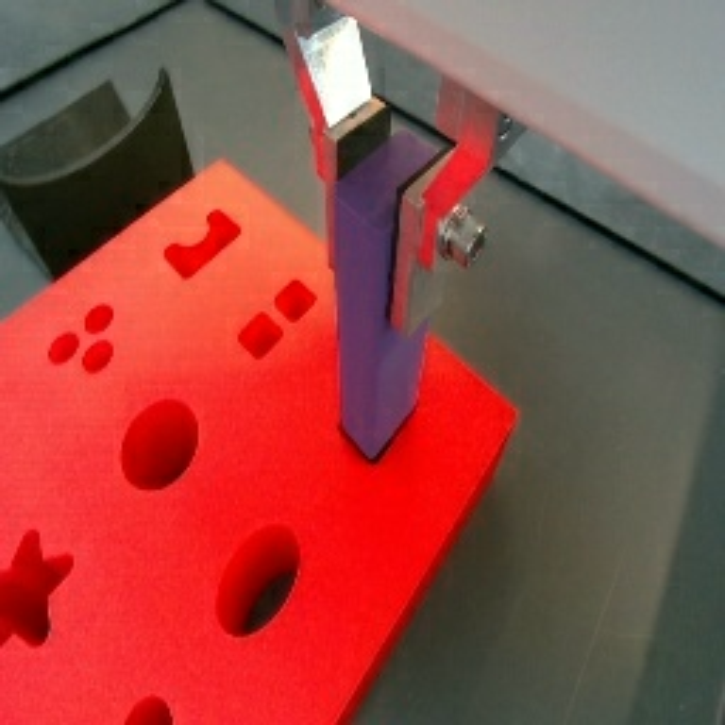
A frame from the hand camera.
* **depth to the spot at (236, 403):** 212 mm.
* **the spot at (564, 120) observed depth:** 70 mm.
* **the spot at (327, 531) depth value:** 184 mm.
* **shallower of the spot at (658, 290) and the spot at (264, 148):** The spot at (658, 290).
